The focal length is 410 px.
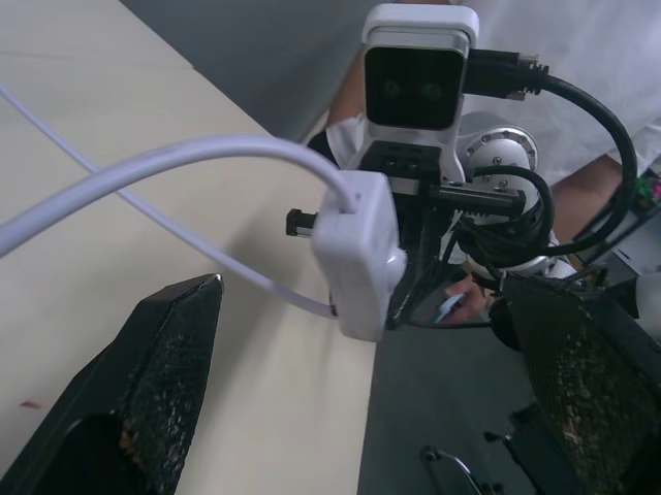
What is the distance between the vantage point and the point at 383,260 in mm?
104

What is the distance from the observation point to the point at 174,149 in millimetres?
71

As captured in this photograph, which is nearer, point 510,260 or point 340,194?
point 340,194

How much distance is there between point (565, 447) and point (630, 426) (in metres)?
0.02

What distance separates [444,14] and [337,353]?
0.852 ft

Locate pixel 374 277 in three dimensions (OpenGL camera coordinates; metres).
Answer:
(0.011, -0.007, -0.100)

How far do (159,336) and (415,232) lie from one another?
13.4cm

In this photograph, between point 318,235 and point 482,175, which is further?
point 482,175

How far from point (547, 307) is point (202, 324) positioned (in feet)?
0.23

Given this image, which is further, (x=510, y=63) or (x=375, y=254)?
(x=510, y=63)

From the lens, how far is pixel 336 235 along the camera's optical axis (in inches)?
3.61

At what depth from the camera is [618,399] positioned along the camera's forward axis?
0.208ft

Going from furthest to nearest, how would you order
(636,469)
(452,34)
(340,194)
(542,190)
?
(542,190)
(452,34)
(340,194)
(636,469)

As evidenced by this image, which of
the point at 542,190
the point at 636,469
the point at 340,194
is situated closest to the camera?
the point at 636,469

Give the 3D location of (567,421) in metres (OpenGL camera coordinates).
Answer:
(0.044, -0.032, -0.075)

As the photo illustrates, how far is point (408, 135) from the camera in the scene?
0.19 meters

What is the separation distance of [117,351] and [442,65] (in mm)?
148

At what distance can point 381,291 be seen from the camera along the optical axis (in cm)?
10.6

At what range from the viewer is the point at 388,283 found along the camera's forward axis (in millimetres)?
109

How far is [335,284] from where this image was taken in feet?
0.34

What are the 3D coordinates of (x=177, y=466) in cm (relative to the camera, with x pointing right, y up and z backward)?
(-2.7, -3.8, -7.1)

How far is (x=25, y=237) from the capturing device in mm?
61

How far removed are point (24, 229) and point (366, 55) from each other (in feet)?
0.46
